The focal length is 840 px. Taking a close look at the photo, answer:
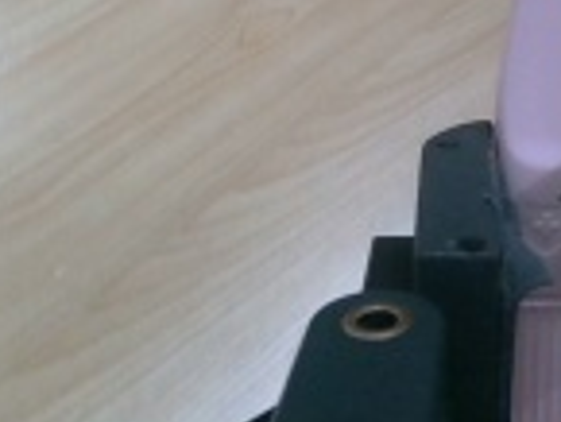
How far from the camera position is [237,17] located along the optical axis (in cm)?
37.3

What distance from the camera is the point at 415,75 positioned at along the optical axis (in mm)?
353

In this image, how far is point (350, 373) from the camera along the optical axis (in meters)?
0.070

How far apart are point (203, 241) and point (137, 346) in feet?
0.142

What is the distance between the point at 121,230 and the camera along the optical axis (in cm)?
31.3

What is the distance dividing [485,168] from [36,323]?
22.5cm

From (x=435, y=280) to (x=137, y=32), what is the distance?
0.308 m

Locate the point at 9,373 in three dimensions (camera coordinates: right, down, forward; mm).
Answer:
(-79, 50, 284)

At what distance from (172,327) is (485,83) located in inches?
6.39

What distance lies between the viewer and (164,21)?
1.220 ft

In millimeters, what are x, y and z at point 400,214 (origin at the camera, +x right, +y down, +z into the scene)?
(45, 1, 313)

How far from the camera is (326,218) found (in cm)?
31.2

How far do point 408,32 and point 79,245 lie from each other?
6.38 inches

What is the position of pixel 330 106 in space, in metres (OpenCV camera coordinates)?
(0.021, -0.042, 0.344)

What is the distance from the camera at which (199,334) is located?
0.946 ft

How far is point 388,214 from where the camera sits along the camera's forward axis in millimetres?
313

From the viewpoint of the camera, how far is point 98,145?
1.099 ft

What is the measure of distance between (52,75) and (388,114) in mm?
130
